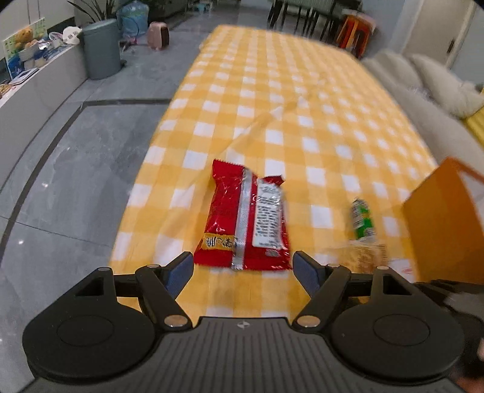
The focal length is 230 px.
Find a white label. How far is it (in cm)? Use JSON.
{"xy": [266, 236], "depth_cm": 20.4}
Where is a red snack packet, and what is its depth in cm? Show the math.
Pixel: (246, 234)
Opposite edges: (209, 212), (285, 228)
Size in the image = √((285 − 209)² + (228 − 212)²) = 78 px
Physical size ≈ 7.6 cm
Distance = focal length × physical size ÷ size in the image = 230 × 7.6 ÷ 78 = 22.4 cm
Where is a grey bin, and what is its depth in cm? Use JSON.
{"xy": [99, 37], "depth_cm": 90.1}
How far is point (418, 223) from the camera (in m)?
0.243
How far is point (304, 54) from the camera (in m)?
0.601
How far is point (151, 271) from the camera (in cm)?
9.0
